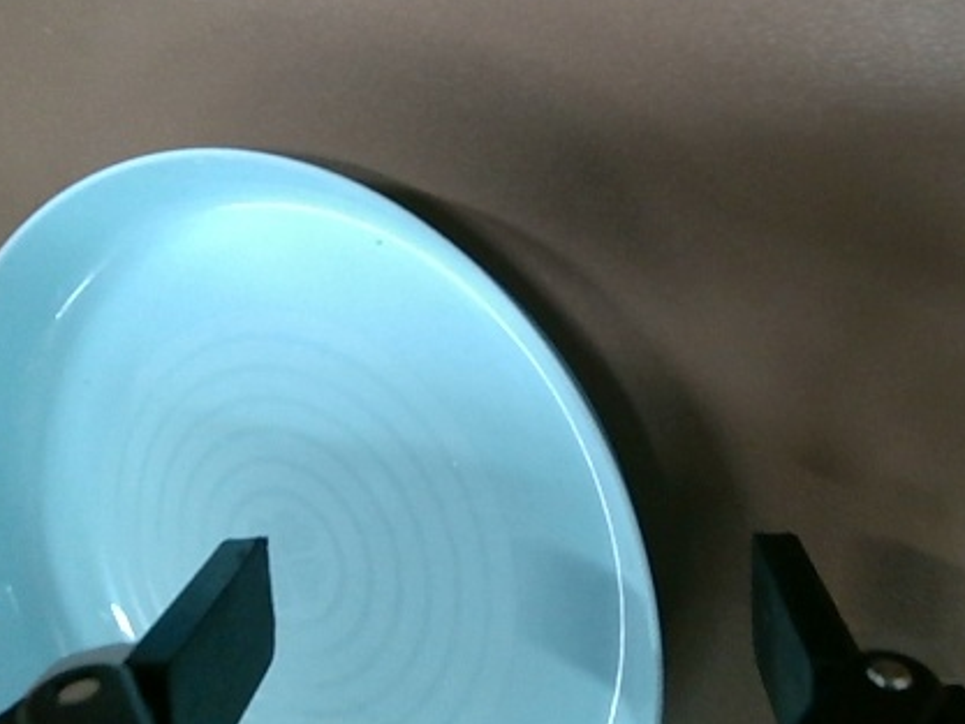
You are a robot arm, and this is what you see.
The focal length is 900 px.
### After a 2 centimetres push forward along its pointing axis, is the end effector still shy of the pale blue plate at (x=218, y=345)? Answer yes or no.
Yes

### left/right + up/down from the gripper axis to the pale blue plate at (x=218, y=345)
2.7 inches to the left and 1.2 inches up

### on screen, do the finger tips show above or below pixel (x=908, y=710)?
Above

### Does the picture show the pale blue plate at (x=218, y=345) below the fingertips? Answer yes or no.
No

